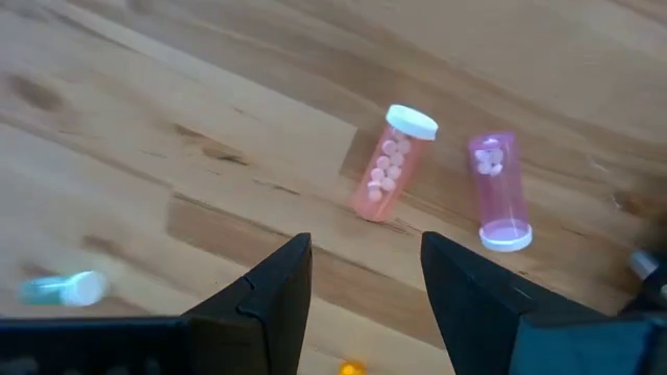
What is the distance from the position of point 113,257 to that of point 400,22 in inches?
10.67

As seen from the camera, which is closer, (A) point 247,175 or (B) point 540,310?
(B) point 540,310

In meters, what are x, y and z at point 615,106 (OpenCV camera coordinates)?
(0.141, -0.042, 0.172)

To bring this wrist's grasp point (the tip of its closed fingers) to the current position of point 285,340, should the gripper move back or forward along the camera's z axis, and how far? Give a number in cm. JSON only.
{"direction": "back", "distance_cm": 3.8}

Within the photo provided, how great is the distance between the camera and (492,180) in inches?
7.76

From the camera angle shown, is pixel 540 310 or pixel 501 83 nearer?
pixel 540 310

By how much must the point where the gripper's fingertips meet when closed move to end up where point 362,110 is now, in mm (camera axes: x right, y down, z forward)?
(2, -62, 82)

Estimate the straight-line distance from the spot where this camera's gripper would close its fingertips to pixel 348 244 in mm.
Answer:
122

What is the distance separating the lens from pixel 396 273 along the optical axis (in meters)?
0.234

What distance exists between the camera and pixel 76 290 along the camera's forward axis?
0.870ft

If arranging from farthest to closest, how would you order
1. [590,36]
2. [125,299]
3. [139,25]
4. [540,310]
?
1. [125,299]
2. [139,25]
3. [590,36]
4. [540,310]

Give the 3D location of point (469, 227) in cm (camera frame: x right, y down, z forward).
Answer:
(8.1, 2.5, 21.2)

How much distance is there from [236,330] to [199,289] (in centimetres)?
24.9

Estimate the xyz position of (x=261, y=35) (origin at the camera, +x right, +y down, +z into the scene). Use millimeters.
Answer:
(-43, -82, 182)

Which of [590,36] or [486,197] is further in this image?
[486,197]

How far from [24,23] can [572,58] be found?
30.5 cm

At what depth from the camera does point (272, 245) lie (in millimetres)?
239

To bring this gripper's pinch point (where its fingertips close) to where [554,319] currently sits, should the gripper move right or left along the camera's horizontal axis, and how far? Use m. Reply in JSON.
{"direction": "right", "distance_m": 0.025}

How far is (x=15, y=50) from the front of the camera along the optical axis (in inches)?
8.12

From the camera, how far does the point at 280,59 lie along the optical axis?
18.5 centimetres

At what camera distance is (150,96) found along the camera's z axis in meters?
0.205

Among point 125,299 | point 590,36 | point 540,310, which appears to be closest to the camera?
point 540,310

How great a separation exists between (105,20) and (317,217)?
0.552 ft

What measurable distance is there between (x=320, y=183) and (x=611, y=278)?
0.194 metres

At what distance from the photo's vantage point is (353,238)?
22.7cm

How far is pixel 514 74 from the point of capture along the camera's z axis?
17.3 centimetres

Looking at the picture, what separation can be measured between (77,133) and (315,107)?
165 mm
